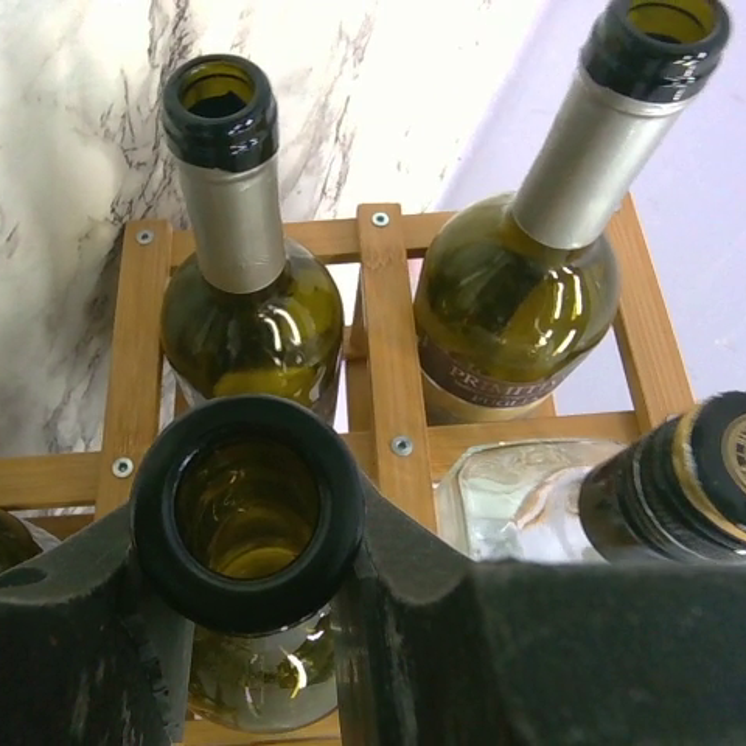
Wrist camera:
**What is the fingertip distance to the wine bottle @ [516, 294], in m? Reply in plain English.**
0.112 metres in a straight line.

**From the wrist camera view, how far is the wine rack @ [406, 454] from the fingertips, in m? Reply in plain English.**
It's 0.094 metres.

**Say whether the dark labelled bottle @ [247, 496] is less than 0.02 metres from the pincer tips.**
No

